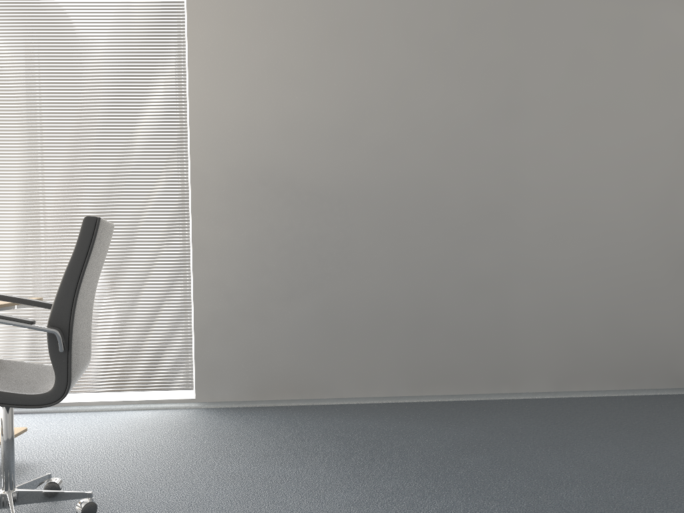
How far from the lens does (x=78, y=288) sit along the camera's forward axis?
1.86 meters

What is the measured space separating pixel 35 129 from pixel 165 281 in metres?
1.20

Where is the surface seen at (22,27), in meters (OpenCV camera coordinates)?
(-1.92, -1.37, 3.55)

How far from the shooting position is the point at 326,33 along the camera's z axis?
354 centimetres

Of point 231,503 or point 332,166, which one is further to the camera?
point 332,166

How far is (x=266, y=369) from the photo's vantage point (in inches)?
140

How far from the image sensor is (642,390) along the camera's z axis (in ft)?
11.9

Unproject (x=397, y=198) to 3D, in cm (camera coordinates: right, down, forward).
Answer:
(34, -35, 357)

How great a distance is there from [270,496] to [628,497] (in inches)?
51.9

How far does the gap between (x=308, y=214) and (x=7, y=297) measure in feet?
5.69

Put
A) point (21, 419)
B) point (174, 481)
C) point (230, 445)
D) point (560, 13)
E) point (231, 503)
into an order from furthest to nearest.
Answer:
point (560, 13) > point (21, 419) > point (230, 445) > point (174, 481) > point (231, 503)

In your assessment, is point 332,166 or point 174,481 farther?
point 332,166

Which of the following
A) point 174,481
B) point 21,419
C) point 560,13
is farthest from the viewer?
point 560,13

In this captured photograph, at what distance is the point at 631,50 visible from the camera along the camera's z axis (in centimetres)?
361

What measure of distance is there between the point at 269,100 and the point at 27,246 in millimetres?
1696

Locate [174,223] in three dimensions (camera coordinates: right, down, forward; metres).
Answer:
(-1.02, -0.20, 3.59)

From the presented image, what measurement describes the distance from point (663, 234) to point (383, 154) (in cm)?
179

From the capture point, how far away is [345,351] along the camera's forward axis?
3567 millimetres

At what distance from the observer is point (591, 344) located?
362 centimetres

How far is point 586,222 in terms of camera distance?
3.62 metres

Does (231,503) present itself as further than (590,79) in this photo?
No

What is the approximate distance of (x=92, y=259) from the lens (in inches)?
76.9

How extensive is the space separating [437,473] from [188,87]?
100 inches
